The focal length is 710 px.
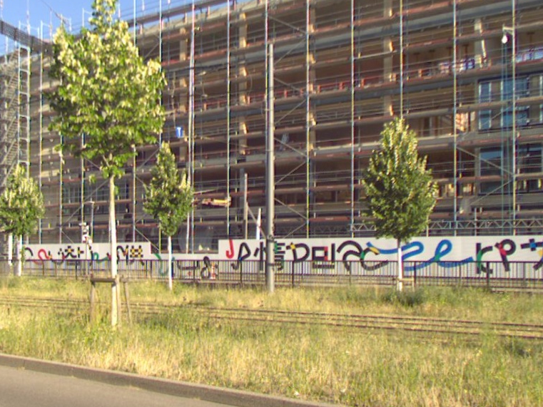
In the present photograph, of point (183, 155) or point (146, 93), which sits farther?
point (183, 155)

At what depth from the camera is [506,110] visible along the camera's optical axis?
42.4 meters

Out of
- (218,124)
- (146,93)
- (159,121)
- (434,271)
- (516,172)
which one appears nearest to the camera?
(146,93)

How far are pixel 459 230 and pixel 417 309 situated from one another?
24835 millimetres

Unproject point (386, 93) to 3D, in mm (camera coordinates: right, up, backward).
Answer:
(7070, 6806, -48149)

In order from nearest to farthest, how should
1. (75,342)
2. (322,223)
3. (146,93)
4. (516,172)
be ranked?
(75,342), (146,93), (516,172), (322,223)

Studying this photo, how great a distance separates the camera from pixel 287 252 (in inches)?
1681

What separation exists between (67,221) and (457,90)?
33273mm

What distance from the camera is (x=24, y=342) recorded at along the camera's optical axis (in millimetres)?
9187

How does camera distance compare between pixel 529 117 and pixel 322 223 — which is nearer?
pixel 529 117

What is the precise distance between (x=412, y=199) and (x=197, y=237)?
31069 mm

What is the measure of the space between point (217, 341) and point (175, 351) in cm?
140

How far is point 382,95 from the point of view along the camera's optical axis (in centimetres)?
4827

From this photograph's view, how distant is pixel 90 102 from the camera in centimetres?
1268

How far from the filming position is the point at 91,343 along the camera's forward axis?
1015cm

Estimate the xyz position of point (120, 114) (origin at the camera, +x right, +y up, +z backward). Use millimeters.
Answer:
(-2493, 1441, -11629)

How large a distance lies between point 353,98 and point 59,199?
27691 mm

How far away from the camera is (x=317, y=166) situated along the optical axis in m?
52.0

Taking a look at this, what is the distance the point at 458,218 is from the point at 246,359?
36.6 metres

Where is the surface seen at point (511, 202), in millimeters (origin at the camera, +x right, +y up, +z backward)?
(13403, -33, -44087)

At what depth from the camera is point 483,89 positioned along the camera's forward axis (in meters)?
43.5

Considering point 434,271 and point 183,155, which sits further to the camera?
point 183,155

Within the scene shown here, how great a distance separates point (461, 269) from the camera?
3796 centimetres
